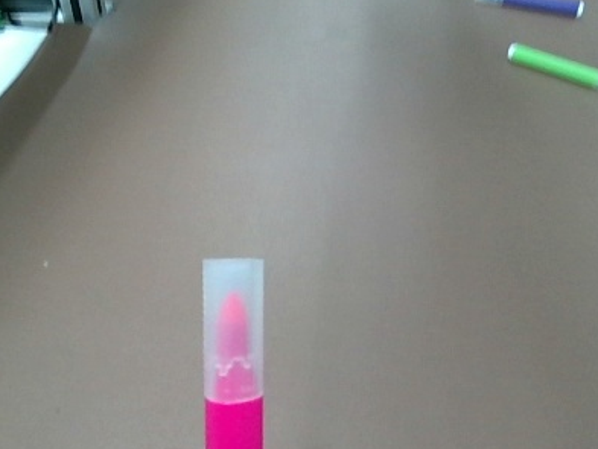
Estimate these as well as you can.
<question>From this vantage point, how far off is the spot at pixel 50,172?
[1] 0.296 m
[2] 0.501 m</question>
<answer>[2]</answer>
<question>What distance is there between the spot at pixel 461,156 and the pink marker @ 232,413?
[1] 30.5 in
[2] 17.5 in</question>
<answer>[2]</answer>
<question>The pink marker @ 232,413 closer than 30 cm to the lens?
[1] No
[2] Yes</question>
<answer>[2]</answer>
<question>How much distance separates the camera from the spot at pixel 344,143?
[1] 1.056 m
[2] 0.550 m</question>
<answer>[2]</answer>
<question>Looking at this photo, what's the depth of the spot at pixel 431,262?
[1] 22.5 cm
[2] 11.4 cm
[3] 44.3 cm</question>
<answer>[3]</answer>
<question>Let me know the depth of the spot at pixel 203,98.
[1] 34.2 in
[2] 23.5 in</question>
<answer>[2]</answer>
